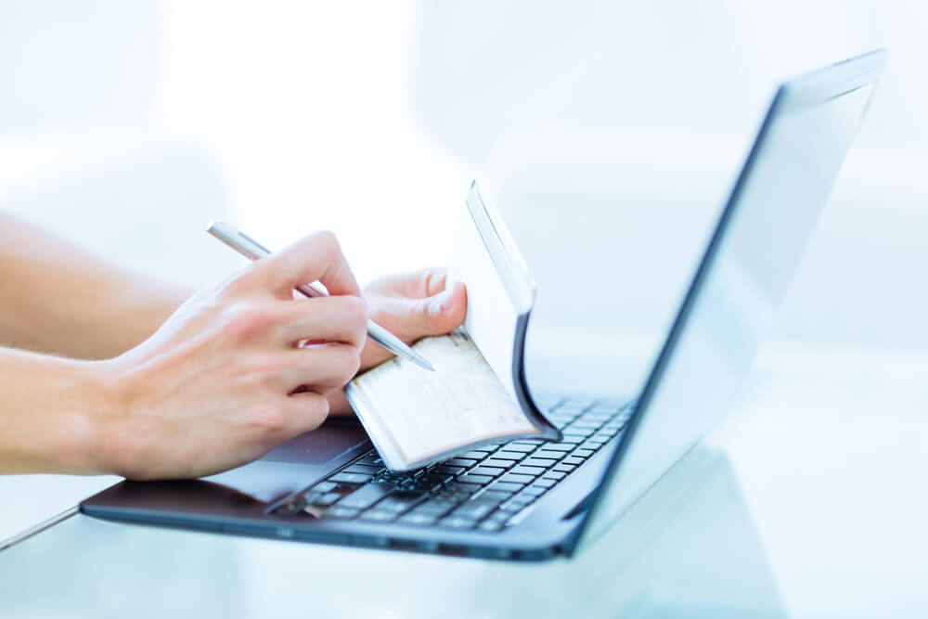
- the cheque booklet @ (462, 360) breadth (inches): 3.2
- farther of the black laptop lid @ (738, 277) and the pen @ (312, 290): pen
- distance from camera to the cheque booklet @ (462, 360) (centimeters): 75.9
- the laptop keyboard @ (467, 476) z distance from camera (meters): 0.714
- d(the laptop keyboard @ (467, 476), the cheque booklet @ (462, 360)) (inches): 2.8
